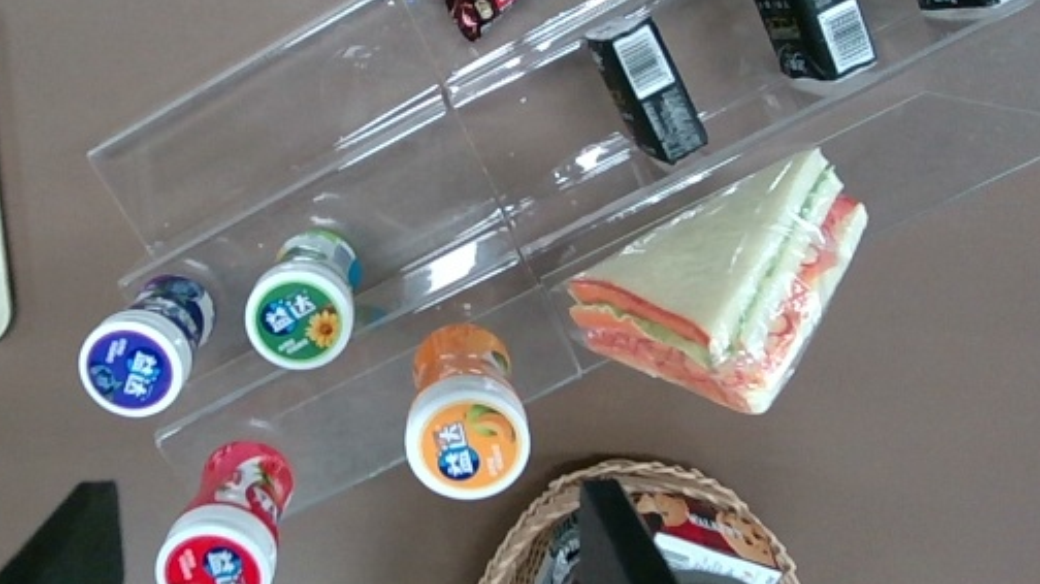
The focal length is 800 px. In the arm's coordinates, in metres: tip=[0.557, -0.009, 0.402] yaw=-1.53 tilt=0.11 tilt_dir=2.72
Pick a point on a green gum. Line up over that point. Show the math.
Green gum: pixel (300, 316)
Spot straight below the gripper: (425, 158)
Gap right in the picture ~ -0.059 m
Gap up in the picture ~ -0.054 m
Picture right, in the arm's axes = (cos(yaw), sin(yaw)) = (cos(-1.53), sin(-1.53)) = (0.041, -0.999)
Picture up, in the arm's axes = (-sin(yaw), cos(yaw)) = (0.999, 0.041)
Move = gap right * picture right + gap up * picture up = -0.059 * (0.041, -0.999) + (-0.054) * (0.999, 0.041) = (-0.056, 0.057) m
Target = tip + move = (0.557, -0.009) + (-0.056, 0.057) = (0.501, 0.048) m
Length of the move = sqrt((-0.056)**2 + 0.057**2) = 0.080 m
Lined up to begin with (within 0.02 m)? 0.080 >= 0.02, so no
